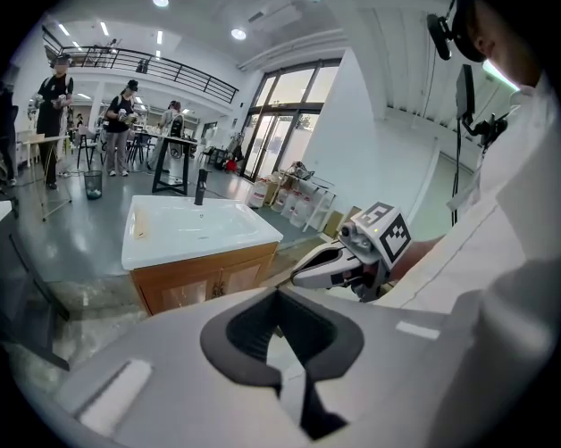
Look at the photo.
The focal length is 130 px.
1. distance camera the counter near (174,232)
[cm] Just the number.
42.4
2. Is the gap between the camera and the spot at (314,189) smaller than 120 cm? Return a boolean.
false
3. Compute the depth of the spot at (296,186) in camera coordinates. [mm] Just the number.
2580
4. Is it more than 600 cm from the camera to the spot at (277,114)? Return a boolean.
false
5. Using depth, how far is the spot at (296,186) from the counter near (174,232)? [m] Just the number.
2.391
